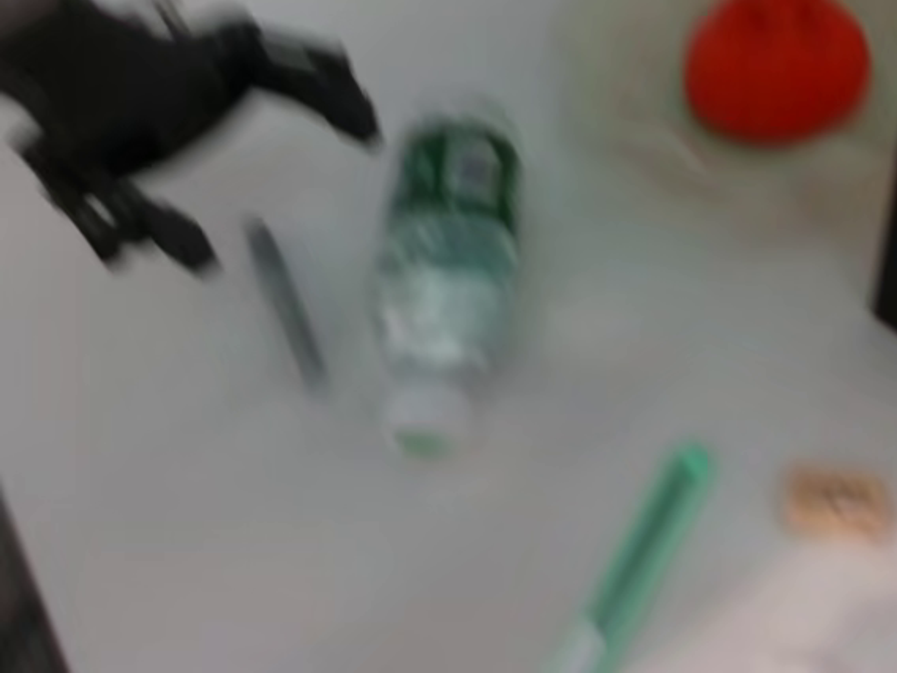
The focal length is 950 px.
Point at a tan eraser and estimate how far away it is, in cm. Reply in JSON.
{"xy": [829, 503], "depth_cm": 32.7}
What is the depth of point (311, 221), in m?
0.46
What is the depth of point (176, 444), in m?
0.40
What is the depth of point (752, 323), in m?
0.38
